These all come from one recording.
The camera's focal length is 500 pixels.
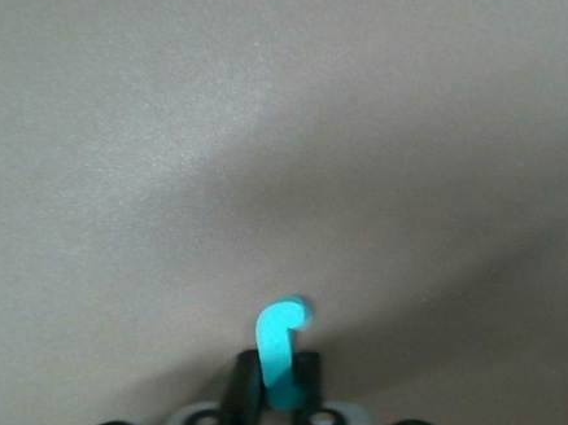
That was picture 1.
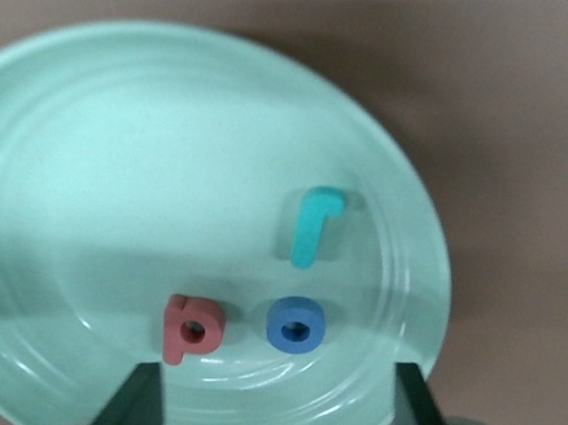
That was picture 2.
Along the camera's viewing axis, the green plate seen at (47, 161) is 18.7 cm out.
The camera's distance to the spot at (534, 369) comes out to 22.2 cm.
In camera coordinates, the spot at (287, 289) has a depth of 20.8 cm.
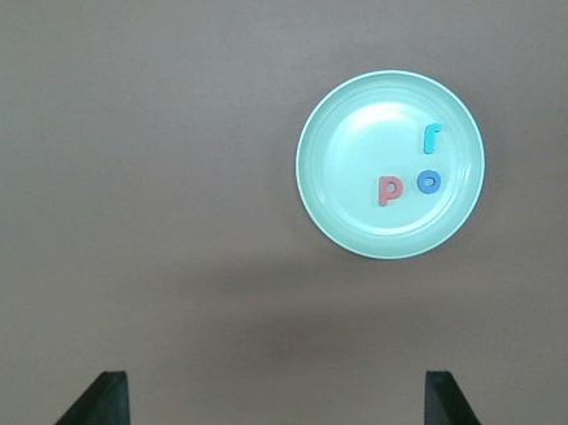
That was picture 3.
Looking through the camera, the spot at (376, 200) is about 54.4 cm away.
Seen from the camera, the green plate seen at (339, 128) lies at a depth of 53.5 cm.
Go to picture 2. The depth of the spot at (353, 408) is 21.5 cm.
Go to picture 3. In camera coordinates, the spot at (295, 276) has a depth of 56.7 cm.
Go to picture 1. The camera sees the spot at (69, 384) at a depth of 16.6 cm.
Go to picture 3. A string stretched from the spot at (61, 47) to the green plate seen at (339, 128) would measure 31.6 cm.
